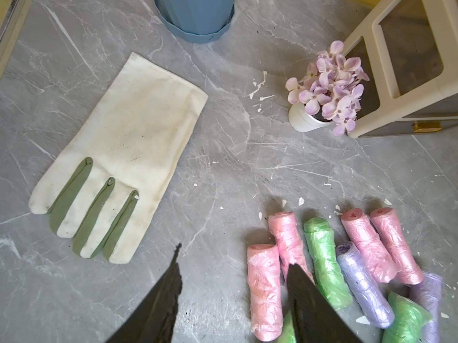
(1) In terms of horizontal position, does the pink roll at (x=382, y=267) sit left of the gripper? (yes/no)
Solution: no
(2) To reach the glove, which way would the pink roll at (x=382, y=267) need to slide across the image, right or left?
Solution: left
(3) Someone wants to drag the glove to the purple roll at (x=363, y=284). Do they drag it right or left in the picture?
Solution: right
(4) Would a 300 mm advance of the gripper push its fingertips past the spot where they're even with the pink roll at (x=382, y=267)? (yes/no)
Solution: yes
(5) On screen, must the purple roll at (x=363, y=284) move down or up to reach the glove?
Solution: up
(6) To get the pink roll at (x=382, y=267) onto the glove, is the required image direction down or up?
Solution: up
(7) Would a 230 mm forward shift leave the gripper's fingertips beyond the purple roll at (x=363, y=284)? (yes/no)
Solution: yes
